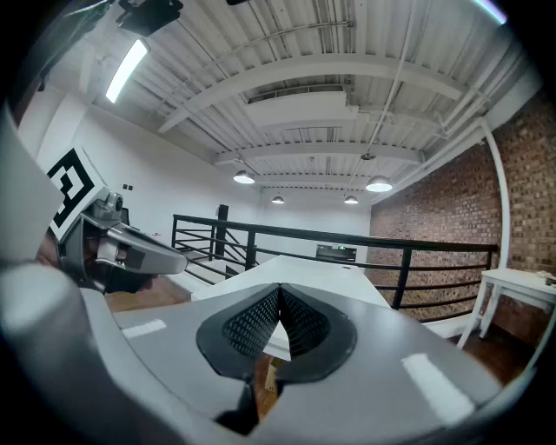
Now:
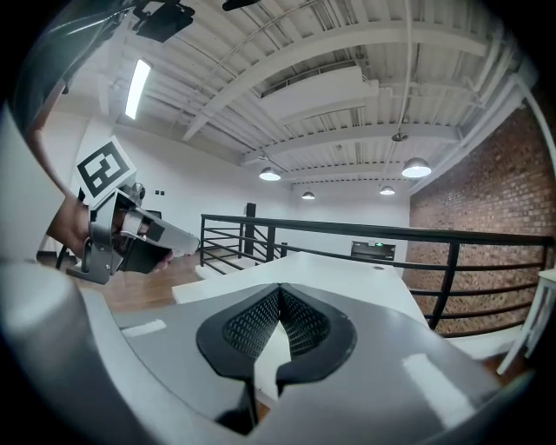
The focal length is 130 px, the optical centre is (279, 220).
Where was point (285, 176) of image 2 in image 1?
[257, 180]
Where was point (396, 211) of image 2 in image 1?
[358, 218]
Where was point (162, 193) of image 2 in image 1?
[130, 188]
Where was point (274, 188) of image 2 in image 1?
[245, 190]
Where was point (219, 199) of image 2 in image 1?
[189, 198]
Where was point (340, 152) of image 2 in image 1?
[312, 163]
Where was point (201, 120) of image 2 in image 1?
[182, 114]
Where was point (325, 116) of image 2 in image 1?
[304, 130]
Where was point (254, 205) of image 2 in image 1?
[226, 207]
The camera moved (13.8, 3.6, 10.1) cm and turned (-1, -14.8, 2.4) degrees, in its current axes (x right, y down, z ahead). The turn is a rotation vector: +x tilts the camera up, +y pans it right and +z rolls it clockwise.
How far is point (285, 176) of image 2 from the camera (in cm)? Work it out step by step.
Match in image 1: (257, 180)
Lens distortion: small
Corrected for the turn = (257, 180) rotated by (1, 14.8, -2.4) degrees = (289, 178)
Disparity in x = 289 - 285 = 4 px, too small to triangulate
Estimated depth ≈ 545.7 cm
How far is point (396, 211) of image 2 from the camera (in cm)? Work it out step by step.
Match in image 1: (358, 218)
Lens distortion: too large to triangulate
Estimated depth ≈ 411.9 cm
